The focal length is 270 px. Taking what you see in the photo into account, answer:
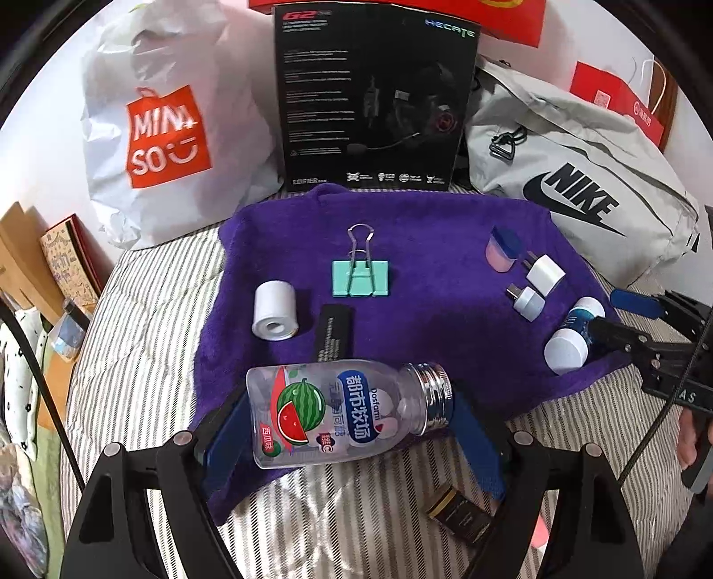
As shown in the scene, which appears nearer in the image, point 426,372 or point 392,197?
point 426,372

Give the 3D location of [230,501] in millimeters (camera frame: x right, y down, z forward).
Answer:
(-68, 108, 114)

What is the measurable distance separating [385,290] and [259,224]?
0.12m

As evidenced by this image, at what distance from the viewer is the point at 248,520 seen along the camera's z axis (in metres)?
0.12

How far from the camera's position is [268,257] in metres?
0.22

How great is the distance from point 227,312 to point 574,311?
0.866 ft

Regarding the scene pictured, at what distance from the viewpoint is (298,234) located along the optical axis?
0.767 ft

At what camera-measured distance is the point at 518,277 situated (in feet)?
0.75

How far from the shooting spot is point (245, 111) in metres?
0.19

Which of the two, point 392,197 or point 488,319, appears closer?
point 488,319

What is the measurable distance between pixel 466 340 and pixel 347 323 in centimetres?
8.8

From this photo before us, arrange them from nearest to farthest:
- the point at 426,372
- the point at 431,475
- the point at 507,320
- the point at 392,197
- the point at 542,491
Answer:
the point at 542,491 < the point at 426,372 < the point at 431,475 < the point at 507,320 < the point at 392,197

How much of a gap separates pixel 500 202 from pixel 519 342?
0.16 m

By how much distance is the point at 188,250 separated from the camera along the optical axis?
0.25 m

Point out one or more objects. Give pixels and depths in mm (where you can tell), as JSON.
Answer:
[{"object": "purple towel", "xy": [446, 320], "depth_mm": 198}, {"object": "clear watermelon-label bottle", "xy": [343, 412]}, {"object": "striped bedding", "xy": [147, 339], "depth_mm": 187}, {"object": "small black-and-gold box", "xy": [459, 508], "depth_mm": 116}, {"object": "blue-and-white tube", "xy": [573, 334], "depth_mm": 151}]

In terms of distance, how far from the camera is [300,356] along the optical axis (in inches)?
7.05

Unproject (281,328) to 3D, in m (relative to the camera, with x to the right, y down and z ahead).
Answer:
(-0.047, 0.013, 0.176)

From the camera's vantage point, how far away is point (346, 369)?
102 mm
